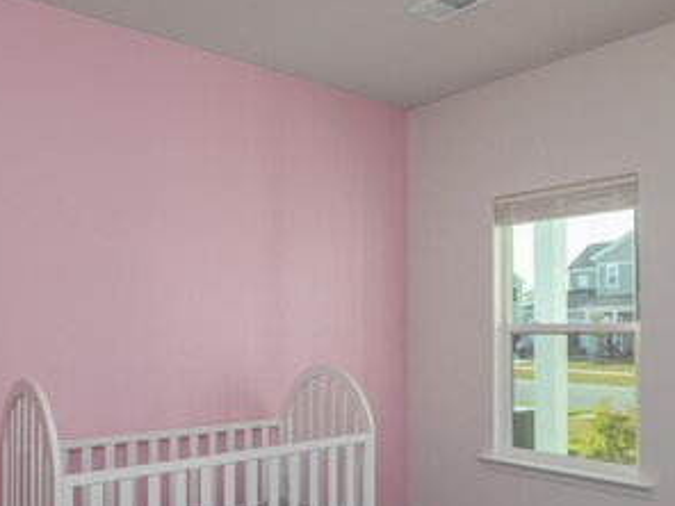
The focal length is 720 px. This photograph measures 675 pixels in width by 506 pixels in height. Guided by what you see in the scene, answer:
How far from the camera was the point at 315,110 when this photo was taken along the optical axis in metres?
3.52

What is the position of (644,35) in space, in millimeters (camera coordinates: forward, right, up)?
(2836, 1214, 851)

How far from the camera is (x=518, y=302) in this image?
11.1ft

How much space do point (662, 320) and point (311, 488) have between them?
1487mm

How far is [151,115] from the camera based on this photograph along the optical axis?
9.82 ft

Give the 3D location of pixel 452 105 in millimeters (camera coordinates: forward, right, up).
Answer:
(3660, 588, 726)

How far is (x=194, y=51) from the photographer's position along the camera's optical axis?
123 inches

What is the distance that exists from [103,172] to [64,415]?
3.01 feet

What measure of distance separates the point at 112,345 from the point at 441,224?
66.7 inches

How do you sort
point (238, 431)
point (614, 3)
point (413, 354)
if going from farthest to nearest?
point (413, 354)
point (238, 431)
point (614, 3)

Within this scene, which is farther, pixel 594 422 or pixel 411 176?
pixel 411 176

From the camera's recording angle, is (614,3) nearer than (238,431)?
Yes

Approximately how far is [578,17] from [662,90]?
0.44 meters

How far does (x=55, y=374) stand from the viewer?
269 centimetres

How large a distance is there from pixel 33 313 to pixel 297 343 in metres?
1.16

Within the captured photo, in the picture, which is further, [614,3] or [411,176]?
[411,176]

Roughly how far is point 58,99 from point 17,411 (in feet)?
3.71

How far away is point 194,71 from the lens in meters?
3.13

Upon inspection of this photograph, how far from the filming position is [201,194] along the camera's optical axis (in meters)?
3.11

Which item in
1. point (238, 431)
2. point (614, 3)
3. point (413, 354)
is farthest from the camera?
point (413, 354)

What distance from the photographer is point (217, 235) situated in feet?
10.3

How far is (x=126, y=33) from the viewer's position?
2.95 metres

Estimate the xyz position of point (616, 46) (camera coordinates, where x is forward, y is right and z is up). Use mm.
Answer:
(2930, 1141, 831)
